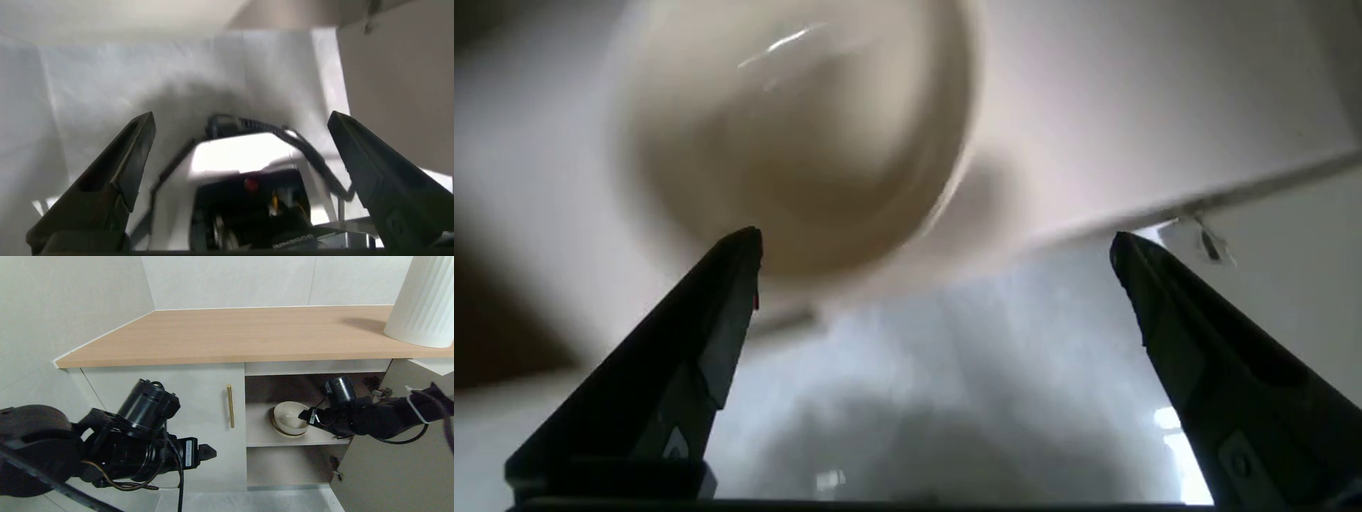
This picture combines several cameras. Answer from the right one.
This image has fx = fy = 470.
> Tell me the distance from the viewpoint to the point at (x=911, y=46).
23.1 cm
> Find the depth of the point at (x=1096, y=116).
20.7 cm
> How far is the point at (x=1198, y=35) from where the picture was taken?
19.7 cm
> Please tell me the depth of the bowl located at (x=796, y=135) as seen from the camera.
24.8 cm
